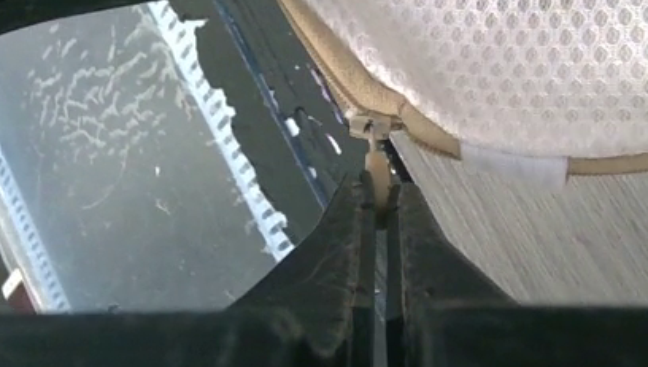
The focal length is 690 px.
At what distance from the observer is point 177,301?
55.4 cm

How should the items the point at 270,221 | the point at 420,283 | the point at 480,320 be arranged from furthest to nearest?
the point at 270,221, the point at 420,283, the point at 480,320

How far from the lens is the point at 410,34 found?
0.530ft

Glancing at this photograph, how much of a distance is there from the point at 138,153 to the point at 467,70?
1.374 ft

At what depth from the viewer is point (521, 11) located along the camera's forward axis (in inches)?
6.04

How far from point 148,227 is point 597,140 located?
1.503ft

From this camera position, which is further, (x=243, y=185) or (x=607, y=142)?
(x=243, y=185)

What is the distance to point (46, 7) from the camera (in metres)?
0.158

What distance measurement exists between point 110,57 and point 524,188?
1.156 feet

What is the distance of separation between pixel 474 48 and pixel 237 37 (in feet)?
0.932

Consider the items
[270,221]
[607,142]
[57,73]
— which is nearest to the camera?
[607,142]

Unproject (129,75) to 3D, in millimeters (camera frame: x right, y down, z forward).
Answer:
(-142, -81, 518)

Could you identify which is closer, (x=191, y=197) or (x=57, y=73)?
(x=191, y=197)

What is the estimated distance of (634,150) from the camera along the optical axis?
13.9 centimetres

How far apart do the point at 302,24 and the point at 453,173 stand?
18.2 cm

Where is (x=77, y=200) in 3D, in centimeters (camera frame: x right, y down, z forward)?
(-21.5, 1.3, 63.5)

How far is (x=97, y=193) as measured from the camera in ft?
1.976

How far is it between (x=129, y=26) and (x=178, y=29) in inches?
2.43

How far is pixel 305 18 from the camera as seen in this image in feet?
0.550

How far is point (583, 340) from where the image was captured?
0.111 feet

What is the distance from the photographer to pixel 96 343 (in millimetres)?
36

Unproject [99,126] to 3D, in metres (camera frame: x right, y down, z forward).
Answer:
(-0.179, -0.047, 0.573)

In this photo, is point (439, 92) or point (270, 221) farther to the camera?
point (270, 221)
